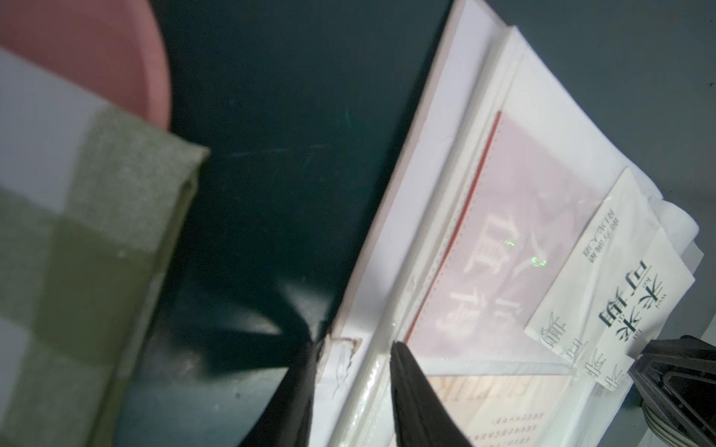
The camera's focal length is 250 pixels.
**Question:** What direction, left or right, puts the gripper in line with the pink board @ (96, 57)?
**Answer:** left

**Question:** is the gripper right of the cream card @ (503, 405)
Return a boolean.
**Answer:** False

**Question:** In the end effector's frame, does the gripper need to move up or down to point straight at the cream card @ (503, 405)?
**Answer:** It's down in the gripper's frame.

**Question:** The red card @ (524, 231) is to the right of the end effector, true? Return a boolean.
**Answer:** True

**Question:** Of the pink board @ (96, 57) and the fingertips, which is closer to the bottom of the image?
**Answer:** The fingertips are closer to the bottom edge than the pink board @ (96, 57).

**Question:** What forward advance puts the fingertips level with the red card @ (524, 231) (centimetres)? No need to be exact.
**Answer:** About 4 centimetres along the axis.

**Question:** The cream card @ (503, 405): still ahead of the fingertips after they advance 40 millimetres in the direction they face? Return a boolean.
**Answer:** False

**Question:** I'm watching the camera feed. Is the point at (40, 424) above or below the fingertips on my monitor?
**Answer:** The point at (40, 424) appears below the fingertips in the photo.

